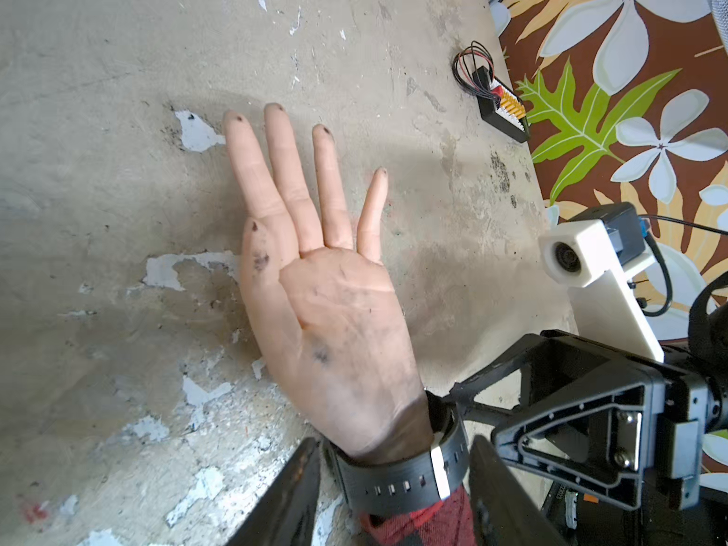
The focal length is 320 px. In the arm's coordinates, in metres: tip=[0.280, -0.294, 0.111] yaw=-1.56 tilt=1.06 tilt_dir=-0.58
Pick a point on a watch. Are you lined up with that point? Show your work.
Watch: pixel (393, 488)
Where the gripper would land, going straight down: (260, 430)
Error right in the image ≈ 0.042 m
Error up in the image ≈ -0.022 m
Image right, in the arm's axes = (cos(yaw), sin(yaw)) = (cos(-1.56), sin(-1.56)) = (0.011, -1.000)
Image up, in the arm's axes = (-sin(yaw), cos(yaw)) = (1.000, 0.011)
Move = error right · image right + error up · image up = 0.042 · (0.011, -1.000) + (-0.022) · (1.000, 0.011) = (-0.022, -0.042) m
Target = tip + move = (0.280, -0.294) + (-0.022, -0.042) = (0.258, -0.336) m
Length of the move = √((-0.022)² + (-0.042)²) = 0.047 m
Lined up (within 0.02 m)? 0.047 ≥ 0.02, so no
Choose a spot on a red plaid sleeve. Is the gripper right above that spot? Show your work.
Red plaid sleeve: pixel (431, 535)
Where the gripper would land, going straight down: (260, 430)
Error right in the image ≈ 0.079 m
Error up in the image ≈ -0.051 m
Image right, in the arm's axes = (cos(yaw), sin(yaw)) = (cos(-1.56), sin(-1.56)) = (0.011, -1.000)
Image up, in the arm's axes = (-sin(yaw), cos(yaw)) = (1.000, 0.011)
Move = error right · image right + error up · image up = 0.079 · (0.011, -1.000) + (-0.051) · (1.000, 0.011) = (-0.050, -0.080) m
Target = tip + move = (0.280, -0.294) + (-0.050, -0.080) = (0.230, -0.374) m
Length of the move = √((-0.050)² + (-0.080)²) = 0.094 m
Lined up (within 0.02 m)? 0.094 ≥ 0.02, so no
